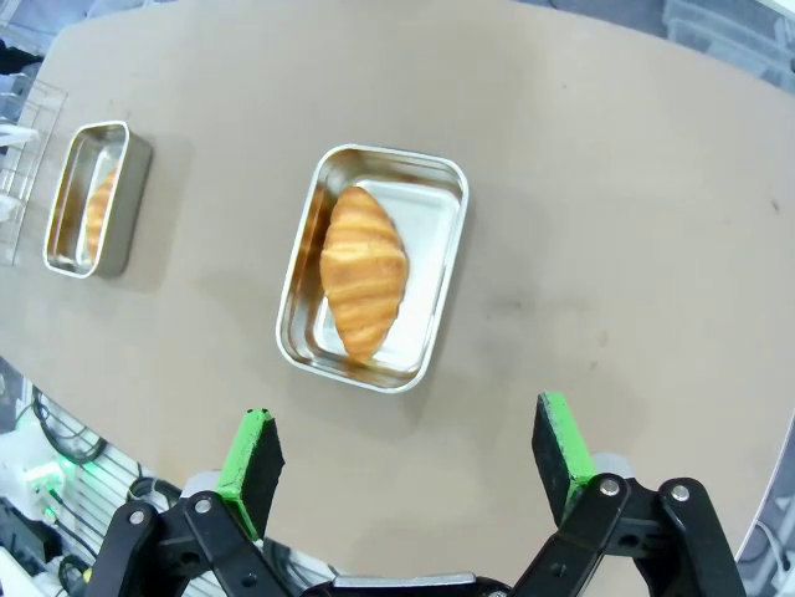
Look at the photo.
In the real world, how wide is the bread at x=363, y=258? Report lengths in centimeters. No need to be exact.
About 7 centimeters.
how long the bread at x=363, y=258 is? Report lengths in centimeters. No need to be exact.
Best guess, 14 centimeters.
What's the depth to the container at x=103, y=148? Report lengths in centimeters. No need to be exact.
That's 48 centimeters.
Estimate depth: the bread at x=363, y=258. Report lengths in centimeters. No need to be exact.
About 35 centimeters.
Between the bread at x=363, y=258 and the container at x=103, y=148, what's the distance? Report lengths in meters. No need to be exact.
~0.42 meters
